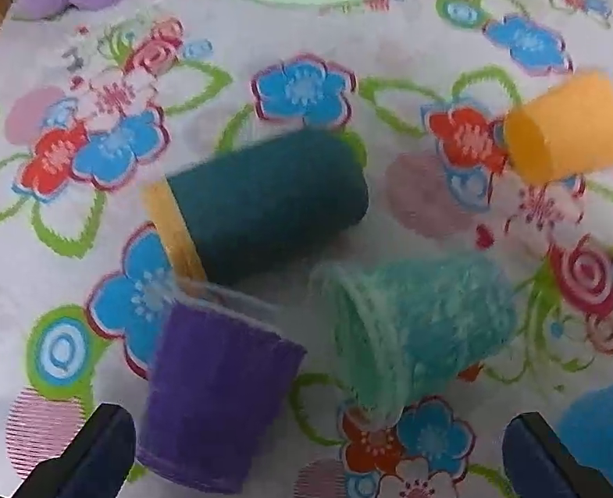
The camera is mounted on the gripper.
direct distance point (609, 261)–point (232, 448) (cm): 25.7
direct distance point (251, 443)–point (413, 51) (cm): 32.3
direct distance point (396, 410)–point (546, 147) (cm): 18.5
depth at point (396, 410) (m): 0.181
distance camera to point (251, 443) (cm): 18.9
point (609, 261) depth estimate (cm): 27.0
